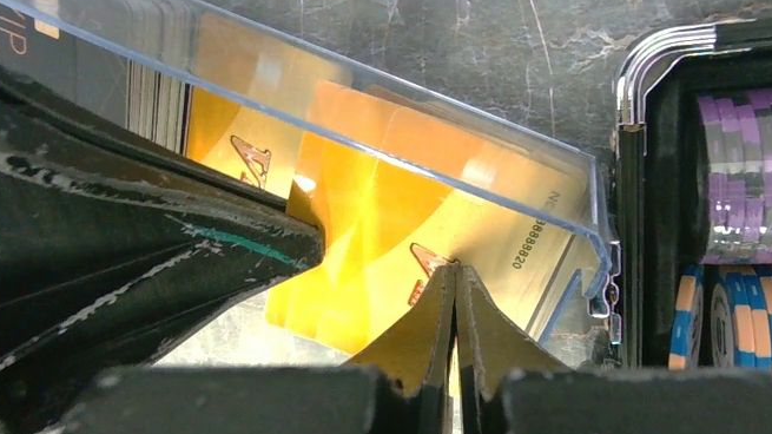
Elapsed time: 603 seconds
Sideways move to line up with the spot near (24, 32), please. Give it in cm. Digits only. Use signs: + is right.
-13.0
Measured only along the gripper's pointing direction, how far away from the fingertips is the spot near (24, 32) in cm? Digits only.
5.7
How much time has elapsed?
The elapsed time is 603 seconds.
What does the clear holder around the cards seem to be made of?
It seems to be made of transparent plastic.
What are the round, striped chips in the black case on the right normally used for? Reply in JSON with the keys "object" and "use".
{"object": "poker chips", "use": "placing bets in games such as poker"}
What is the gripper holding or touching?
A yellow-orange card
